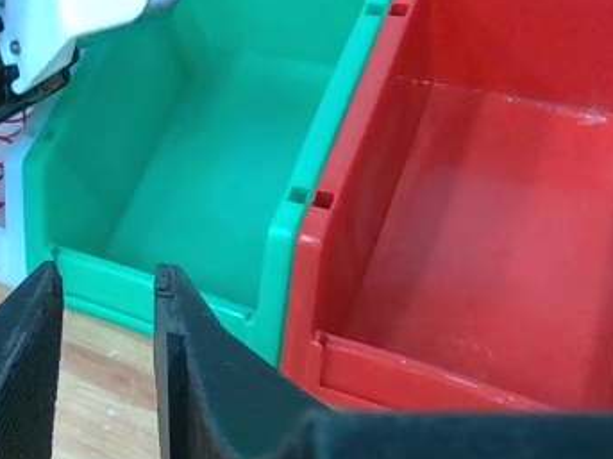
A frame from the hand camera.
* **depth at the spot at (288, 149):** 38 cm.
* **the spot at (333, 368) depth from viewpoint:** 29 cm.
* **the spot at (524, 0) z-depth:** 32 cm.
* **sensor-to-spot at (467, 177) distance:** 36 cm.
* **the spot at (567, 318) depth (from camera):** 33 cm.
* **the spot at (483, 302) distance from viewpoint:** 34 cm.
* **viewer distance to the spot at (572, 352):** 32 cm.
